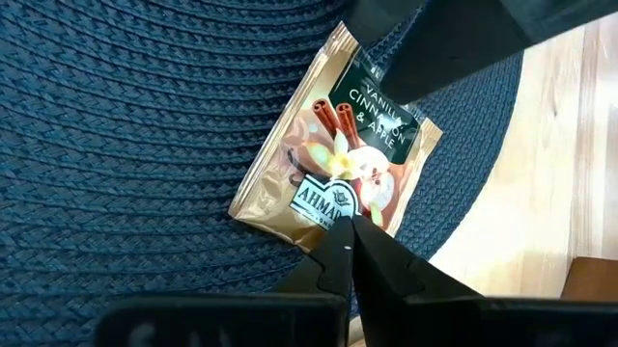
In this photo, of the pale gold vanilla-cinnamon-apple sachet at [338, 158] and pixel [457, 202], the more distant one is pixel [457, 202].
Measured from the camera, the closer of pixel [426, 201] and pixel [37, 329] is pixel [37, 329].
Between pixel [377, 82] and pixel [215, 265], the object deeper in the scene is pixel [377, 82].
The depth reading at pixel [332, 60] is 9.6 centimeters.
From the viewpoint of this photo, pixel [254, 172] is 8.6 centimeters away.
